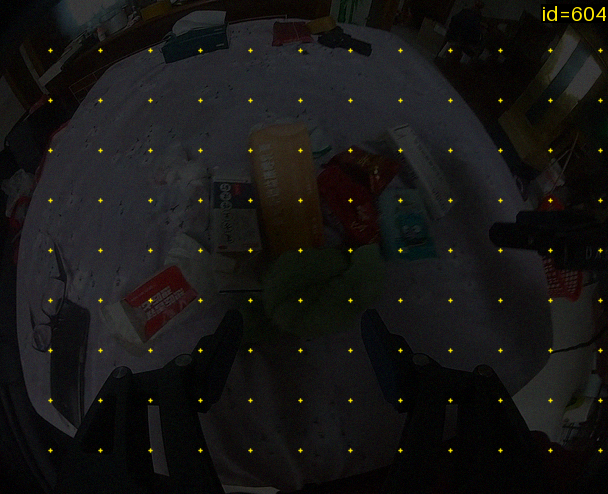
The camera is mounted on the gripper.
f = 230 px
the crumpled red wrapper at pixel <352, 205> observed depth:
20.3 cm
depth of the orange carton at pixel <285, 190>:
18.0 cm
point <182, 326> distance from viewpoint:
18.6 cm
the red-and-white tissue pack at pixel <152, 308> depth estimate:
15.6 cm
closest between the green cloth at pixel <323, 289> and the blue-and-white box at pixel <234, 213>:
The green cloth
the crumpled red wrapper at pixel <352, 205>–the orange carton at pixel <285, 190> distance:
6.3 cm
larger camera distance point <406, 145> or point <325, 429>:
Point <406, 145>
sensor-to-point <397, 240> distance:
19.9 cm
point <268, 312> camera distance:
15.4 cm
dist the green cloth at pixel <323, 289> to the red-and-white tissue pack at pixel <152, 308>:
13.6 cm
